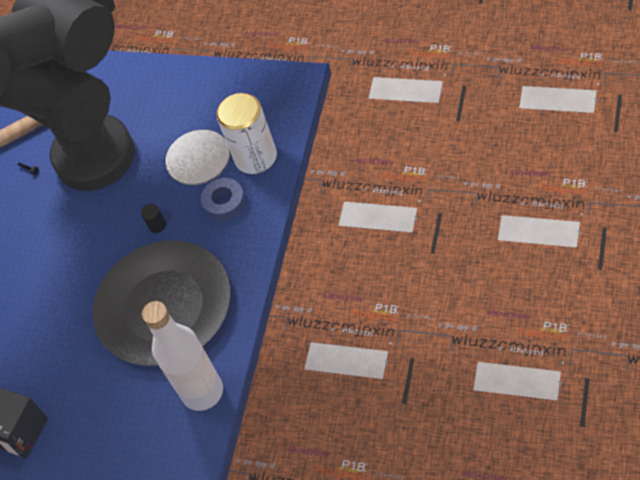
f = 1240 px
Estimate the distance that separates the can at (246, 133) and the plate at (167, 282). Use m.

0.24

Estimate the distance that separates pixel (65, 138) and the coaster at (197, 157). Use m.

0.20

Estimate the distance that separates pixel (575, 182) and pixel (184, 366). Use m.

1.44

